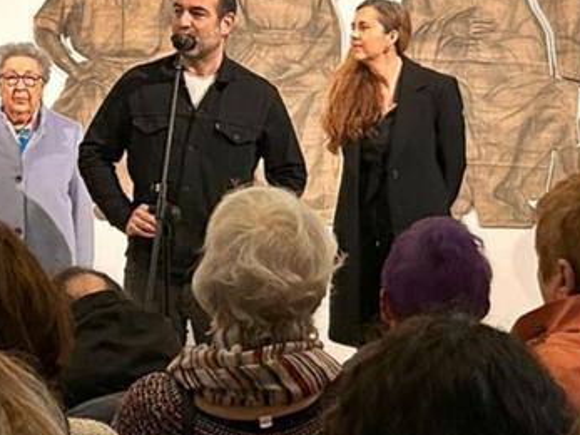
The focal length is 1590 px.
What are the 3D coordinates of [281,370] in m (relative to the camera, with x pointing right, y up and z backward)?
(-0.02, -0.27, -2.81)

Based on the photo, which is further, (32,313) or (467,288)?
(467,288)

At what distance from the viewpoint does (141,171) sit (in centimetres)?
597

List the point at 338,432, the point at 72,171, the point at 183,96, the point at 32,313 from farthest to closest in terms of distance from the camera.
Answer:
the point at 72,171
the point at 183,96
the point at 32,313
the point at 338,432

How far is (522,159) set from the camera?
8082 mm

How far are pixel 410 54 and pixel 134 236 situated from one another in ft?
9.02

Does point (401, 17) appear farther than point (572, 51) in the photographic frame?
No

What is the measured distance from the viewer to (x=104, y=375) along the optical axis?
129 inches

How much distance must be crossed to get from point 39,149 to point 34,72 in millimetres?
352

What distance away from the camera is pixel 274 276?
9.53 ft

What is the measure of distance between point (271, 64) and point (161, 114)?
2.35 m

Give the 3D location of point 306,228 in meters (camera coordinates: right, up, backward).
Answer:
(0.03, -0.02, -3.00)

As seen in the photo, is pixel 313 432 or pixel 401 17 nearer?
pixel 313 432

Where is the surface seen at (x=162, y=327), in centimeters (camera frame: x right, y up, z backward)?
(-27, -24, -343)

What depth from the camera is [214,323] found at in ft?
9.78

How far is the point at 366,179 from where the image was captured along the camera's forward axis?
6.29m

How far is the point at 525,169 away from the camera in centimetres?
808

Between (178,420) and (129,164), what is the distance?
3.33 meters

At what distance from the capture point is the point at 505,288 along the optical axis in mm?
8145

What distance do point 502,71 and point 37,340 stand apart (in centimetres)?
575

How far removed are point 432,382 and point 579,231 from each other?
132 cm

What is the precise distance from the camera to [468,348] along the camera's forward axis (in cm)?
184

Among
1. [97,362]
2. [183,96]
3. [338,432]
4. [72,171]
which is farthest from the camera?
[72,171]
